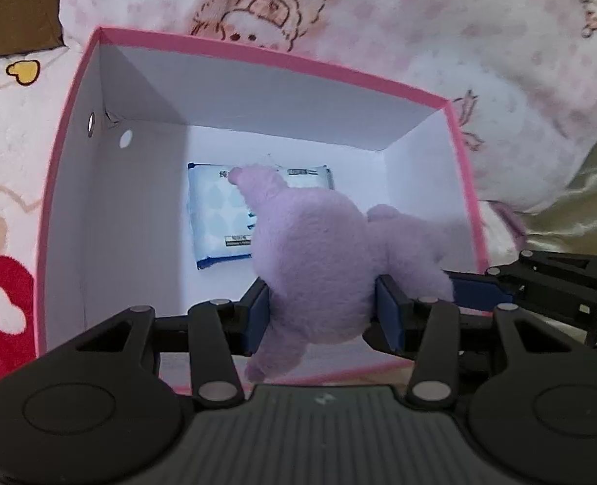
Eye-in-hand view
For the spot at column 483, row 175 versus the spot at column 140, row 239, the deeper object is the spot at column 483, row 175.
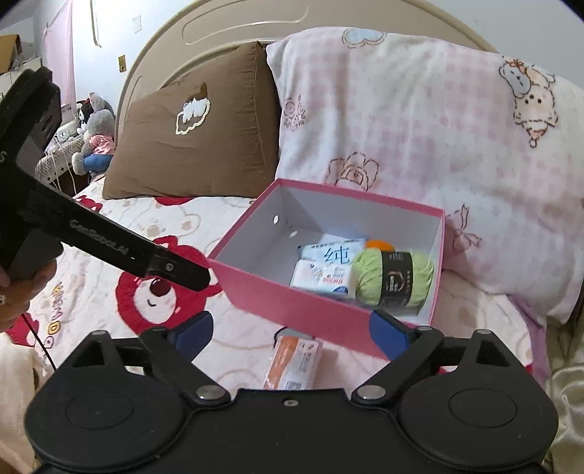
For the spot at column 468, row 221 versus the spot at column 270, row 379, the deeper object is the spot at column 468, row 221.
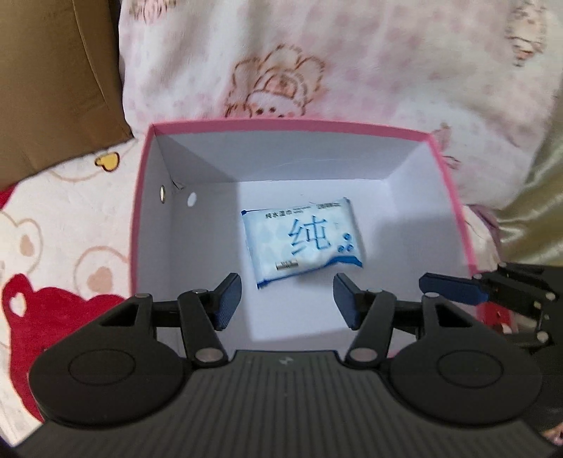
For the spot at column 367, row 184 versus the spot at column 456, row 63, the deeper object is the spot at column 367, row 184.
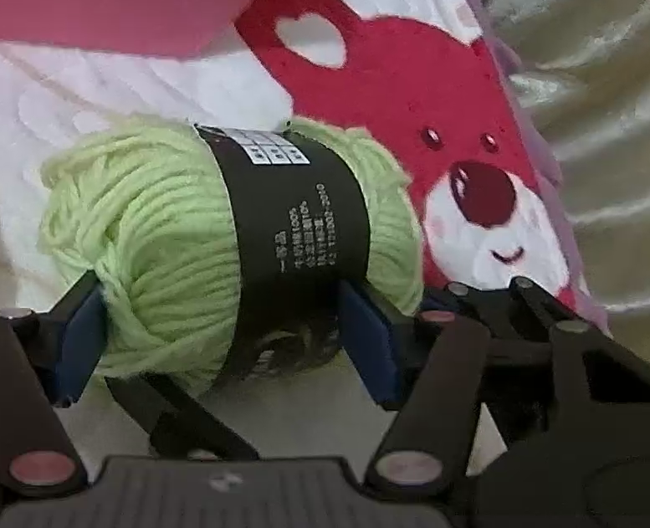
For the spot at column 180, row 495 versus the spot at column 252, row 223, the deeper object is the spot at column 252, row 223.
